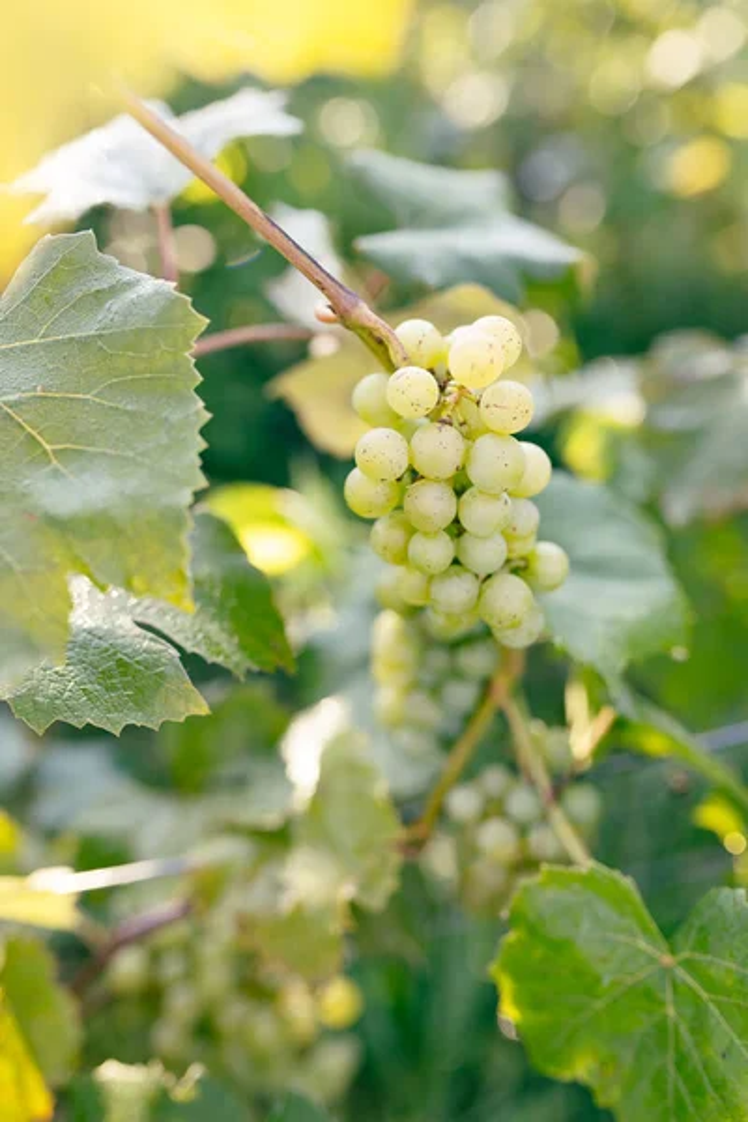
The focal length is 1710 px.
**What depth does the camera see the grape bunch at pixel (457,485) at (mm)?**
526 mm

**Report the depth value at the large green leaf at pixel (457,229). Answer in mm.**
739 mm

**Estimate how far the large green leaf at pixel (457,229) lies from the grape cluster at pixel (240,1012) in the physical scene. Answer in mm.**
347 mm

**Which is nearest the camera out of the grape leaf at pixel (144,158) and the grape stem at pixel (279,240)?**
The grape stem

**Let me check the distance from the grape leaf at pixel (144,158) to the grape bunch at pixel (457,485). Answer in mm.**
196 mm

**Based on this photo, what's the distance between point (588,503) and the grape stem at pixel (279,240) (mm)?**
217 mm

